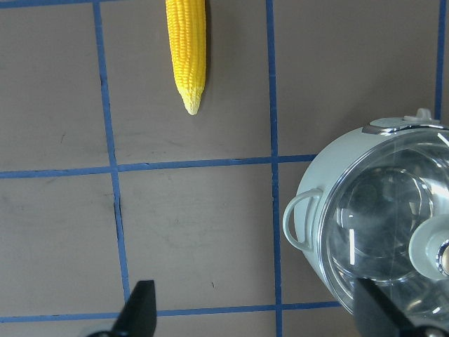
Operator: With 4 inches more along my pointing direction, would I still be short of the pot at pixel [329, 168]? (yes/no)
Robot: yes
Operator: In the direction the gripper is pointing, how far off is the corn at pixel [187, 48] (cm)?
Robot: That'd be 27.8 centimeters.
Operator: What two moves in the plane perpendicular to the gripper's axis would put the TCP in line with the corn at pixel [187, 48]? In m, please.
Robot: Go 0.063 meters left and 0.185 meters up.
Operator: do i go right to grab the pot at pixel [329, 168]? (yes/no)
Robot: yes
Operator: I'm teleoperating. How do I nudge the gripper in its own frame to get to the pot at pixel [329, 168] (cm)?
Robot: Move 10.9 centimeters right, 3.4 centimeters up and 22.8 centimeters forward.
